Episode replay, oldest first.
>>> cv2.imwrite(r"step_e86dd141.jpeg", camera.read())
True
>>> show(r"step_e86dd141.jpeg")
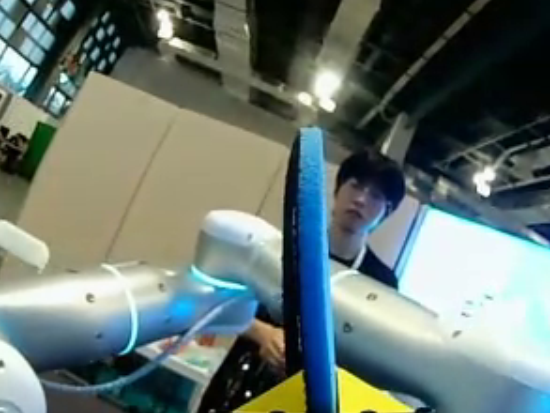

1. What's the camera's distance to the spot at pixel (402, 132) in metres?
7.77 m
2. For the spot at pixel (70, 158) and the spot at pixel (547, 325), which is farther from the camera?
The spot at pixel (70, 158)
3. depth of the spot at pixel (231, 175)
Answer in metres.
2.29 m
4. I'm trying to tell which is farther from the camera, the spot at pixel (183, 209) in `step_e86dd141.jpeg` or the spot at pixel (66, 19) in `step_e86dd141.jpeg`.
The spot at pixel (66, 19) in `step_e86dd141.jpeg`
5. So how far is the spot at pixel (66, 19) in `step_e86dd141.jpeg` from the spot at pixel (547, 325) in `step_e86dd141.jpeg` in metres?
10.09 m
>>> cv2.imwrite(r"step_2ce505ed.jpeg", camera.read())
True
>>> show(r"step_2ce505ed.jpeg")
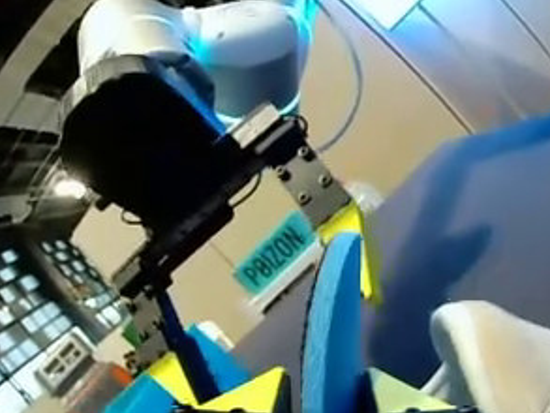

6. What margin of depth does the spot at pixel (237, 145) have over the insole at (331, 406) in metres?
0.11 m
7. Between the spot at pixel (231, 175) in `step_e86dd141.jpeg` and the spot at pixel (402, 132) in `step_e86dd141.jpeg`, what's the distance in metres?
6.32 m
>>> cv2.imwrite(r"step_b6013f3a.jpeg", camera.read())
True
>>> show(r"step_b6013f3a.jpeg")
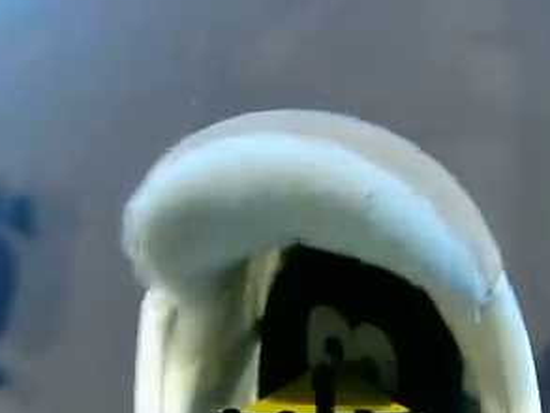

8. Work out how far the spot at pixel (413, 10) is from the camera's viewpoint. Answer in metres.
0.18 m
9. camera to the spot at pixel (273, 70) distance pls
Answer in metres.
0.19 m
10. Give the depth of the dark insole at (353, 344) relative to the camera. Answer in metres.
0.10 m
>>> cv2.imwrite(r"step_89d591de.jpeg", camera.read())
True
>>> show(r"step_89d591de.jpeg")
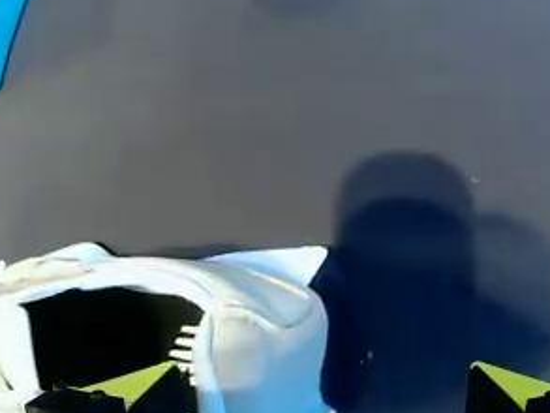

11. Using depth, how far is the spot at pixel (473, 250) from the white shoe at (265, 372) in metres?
0.13 m
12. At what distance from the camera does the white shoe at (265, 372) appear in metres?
0.10 m
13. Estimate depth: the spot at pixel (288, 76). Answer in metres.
0.23 m
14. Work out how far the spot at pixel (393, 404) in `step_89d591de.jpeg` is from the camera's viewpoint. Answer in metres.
0.18 m
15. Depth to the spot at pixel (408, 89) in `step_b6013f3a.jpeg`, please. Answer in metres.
0.17 m
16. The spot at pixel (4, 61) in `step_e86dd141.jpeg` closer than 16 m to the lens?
Yes
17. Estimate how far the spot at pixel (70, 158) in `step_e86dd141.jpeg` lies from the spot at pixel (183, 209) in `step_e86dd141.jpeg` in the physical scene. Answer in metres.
0.91 m
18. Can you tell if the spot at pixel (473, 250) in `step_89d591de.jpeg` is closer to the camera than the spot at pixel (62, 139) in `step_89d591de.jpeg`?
Yes
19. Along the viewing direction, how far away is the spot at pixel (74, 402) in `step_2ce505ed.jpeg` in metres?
2.86 m
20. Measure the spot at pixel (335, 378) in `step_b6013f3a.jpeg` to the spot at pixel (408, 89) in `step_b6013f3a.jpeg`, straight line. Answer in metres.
0.13 m
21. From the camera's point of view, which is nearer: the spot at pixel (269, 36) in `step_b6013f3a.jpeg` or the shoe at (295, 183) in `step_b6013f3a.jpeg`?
The shoe at (295, 183) in `step_b6013f3a.jpeg`
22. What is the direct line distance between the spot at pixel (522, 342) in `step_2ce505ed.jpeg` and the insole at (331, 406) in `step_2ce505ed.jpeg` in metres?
0.05 m
